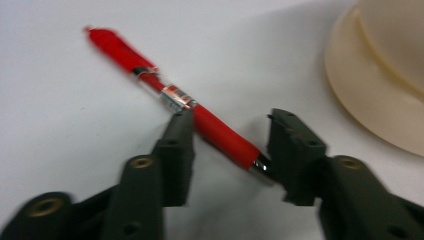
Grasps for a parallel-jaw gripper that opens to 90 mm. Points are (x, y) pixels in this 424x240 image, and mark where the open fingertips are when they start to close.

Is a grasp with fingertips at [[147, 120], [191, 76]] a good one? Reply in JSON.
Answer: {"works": true}

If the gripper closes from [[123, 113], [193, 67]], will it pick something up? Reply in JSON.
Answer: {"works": true}

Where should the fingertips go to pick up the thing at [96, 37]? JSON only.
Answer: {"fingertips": [[142, 111], [187, 73]]}

